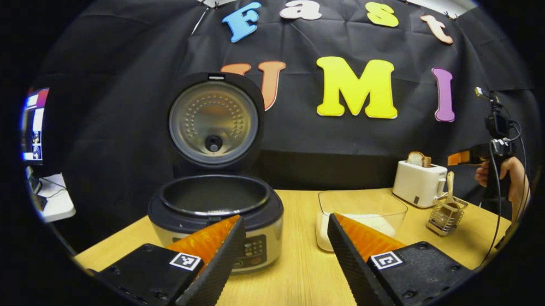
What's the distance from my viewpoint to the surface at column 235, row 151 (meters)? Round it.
Roughly 0.38 meters
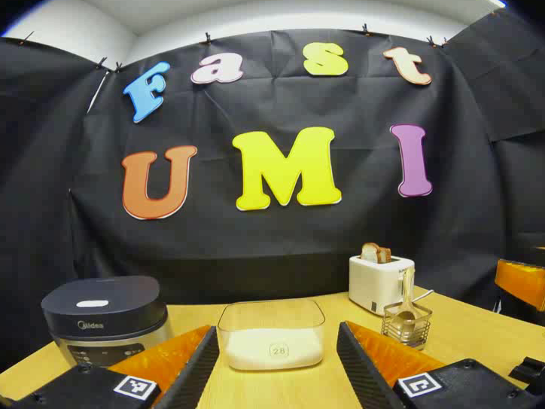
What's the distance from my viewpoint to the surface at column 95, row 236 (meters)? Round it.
Roughly 0.72 meters
